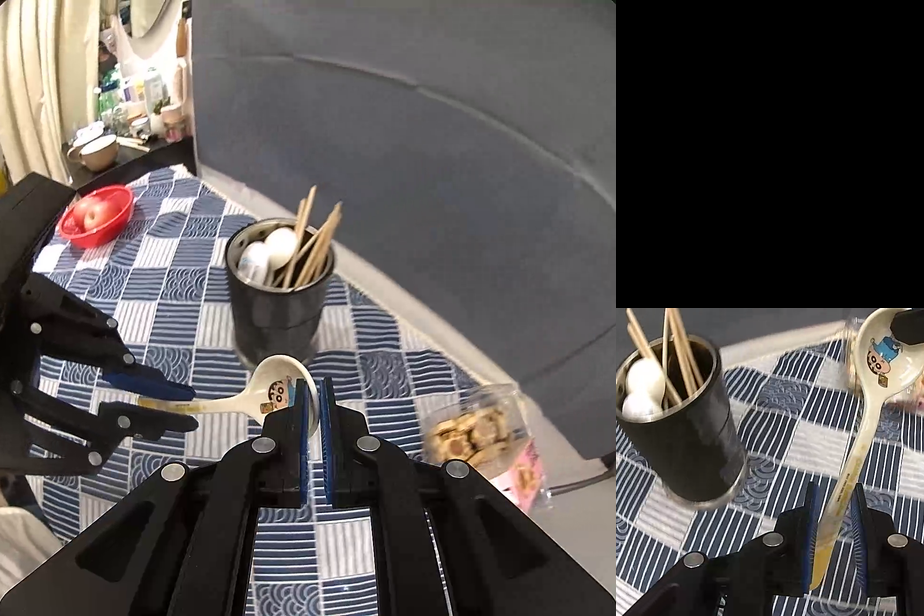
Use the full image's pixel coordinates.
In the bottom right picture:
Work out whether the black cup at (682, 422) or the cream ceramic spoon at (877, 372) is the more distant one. black cup
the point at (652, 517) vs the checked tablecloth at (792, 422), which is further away checked tablecloth at (792, 422)
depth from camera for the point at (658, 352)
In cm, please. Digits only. 21.8
